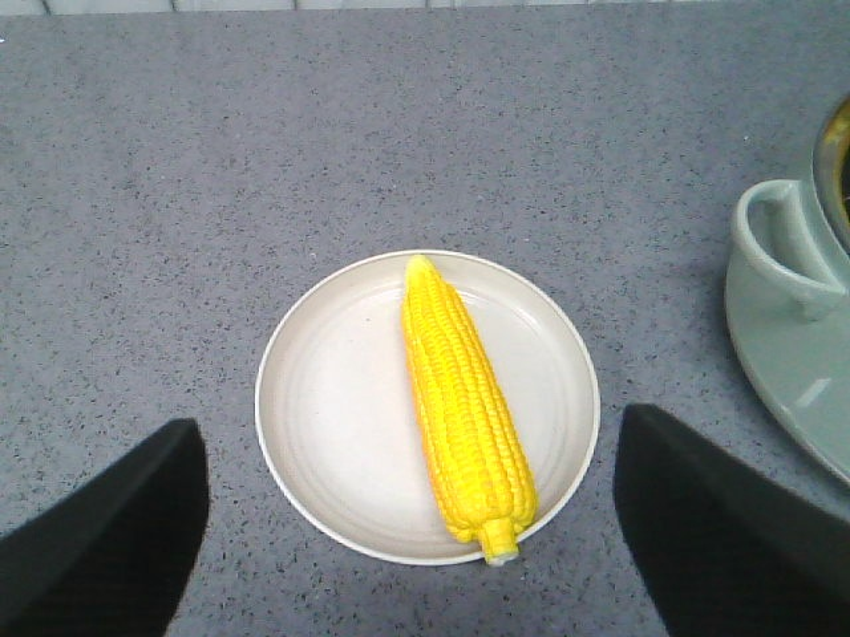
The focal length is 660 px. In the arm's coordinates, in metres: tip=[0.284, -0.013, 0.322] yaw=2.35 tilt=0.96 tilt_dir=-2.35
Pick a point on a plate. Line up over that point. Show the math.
Plate: pixel (338, 431)
Spot straight below the gripper: (411, 627)
Error right in the image ≈ -0.042 m
Error up in the image ≈ 0.099 m
Image right, in the arm's axes = (cos(yaw), sin(yaw)) = (cos(2.35), sin(2.35)) = (-0.703, 0.711)
Image up, in the arm's axes = (-sin(yaw), cos(yaw)) = (-0.711, -0.703)
Move = error right × image right + error up × image up = -0.042 × (-0.703, 0.711) + 0.099 × (-0.711, -0.703) = (-0.041, -0.099) m
Goal = tip + move = (0.284, -0.013) + (-0.041, -0.099) = (0.243, -0.112) m
Distance to move = √((-0.041)² + (-0.099)²) = 0.107 m
Lined up to begin with (within 0.02 m)? 0.107 ≥ 0.02, so no
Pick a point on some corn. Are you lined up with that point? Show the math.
Corn: pixel (482, 483)
Spot straight below the gripper: (411, 627)
Error right in the image ≈ 0.034 m
Error up in the image ≈ 0.055 m
Image right, in the arm's axes = (cos(yaw), sin(yaw)) = (cos(2.35), sin(2.35)) = (-0.703, 0.711)
Image up, in the arm's axes = (-sin(yaw), cos(yaw)) = (-0.711, -0.703)
Move = error right × image right + error up × image up = 0.034 × (-0.703, 0.711) + 0.055 × (-0.711, -0.703) = (-0.063, -0.014) m
Goal = tip + move = (0.284, -0.013) + (-0.063, -0.014) = (0.221, -0.027) m
Distance to move = √((-0.063)² + (-0.014)²) = 0.065 m
Lined up (within 0.02 m)? 0.065 ≥ 0.02, so no
